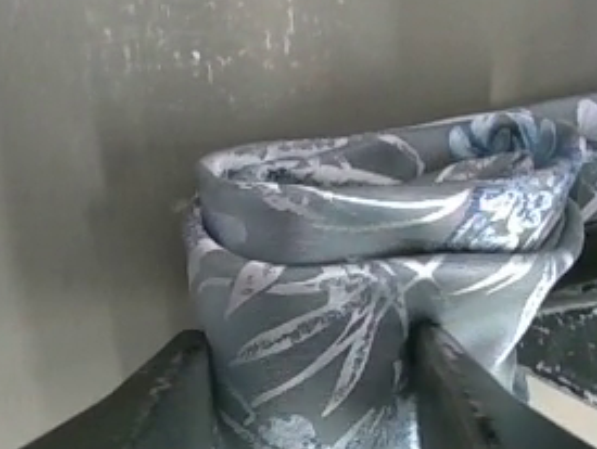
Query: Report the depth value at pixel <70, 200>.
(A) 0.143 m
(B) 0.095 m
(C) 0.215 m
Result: A
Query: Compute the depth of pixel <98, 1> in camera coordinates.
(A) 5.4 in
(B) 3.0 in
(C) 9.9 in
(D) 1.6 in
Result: A
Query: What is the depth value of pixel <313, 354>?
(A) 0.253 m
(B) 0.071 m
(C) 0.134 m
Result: C
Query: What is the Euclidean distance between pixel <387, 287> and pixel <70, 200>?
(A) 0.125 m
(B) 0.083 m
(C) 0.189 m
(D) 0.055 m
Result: D
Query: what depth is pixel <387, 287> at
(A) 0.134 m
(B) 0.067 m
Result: A
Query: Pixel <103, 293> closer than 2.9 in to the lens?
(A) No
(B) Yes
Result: A
